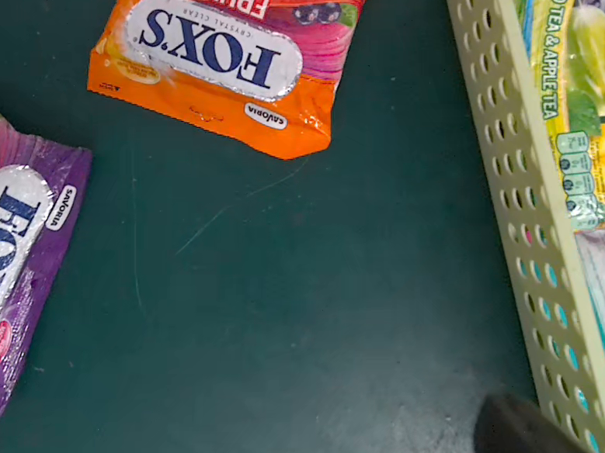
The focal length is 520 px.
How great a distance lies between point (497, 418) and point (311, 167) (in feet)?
0.624

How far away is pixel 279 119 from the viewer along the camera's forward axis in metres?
0.267

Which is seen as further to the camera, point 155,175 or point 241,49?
point 155,175

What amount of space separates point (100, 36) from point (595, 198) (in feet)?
0.866

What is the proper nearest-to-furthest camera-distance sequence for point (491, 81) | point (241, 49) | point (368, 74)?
point (491, 81) → point (241, 49) → point (368, 74)

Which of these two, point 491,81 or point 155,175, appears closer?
point 491,81

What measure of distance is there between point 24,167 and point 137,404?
131 mm

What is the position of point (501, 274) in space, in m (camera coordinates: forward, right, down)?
(0.279, 0.095, 0.019)

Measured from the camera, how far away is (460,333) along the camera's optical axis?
0.915 ft

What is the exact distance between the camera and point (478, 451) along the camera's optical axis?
0.112 m

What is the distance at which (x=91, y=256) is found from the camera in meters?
0.285

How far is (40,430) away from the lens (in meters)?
0.284

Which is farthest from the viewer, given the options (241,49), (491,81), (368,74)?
(368,74)

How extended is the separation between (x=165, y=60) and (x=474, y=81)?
15.6 cm

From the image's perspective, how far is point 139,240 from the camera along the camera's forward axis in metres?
0.284

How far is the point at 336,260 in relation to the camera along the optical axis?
0.922ft

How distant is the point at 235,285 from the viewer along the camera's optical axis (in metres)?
0.283

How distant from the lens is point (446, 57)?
281 mm

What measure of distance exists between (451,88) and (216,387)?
191 mm

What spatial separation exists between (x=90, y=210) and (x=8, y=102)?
0.083 meters

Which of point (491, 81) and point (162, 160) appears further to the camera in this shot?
point (162, 160)

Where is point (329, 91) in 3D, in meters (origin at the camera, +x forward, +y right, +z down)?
(0.266, 0.013, -0.066)

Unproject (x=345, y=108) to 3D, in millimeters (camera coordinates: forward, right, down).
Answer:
(282, 22, -61)
